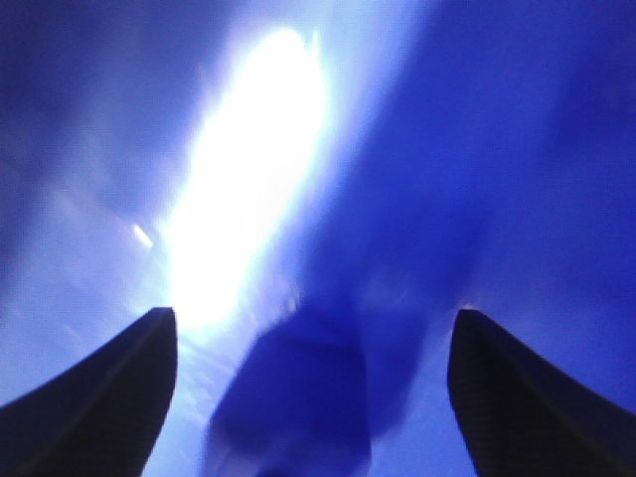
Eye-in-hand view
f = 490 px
| more distant of the spot at (140, 427) / the spot at (2, 96) | spot at (2, 96) |
| more distant of the spot at (131, 326) / the spot at (160, 151) | spot at (160, 151) |
| more distant of the spot at (124, 351) / the spot at (569, 256) | spot at (569, 256) |
| the spot at (379, 300) z-depth (cm) | 20.6 |
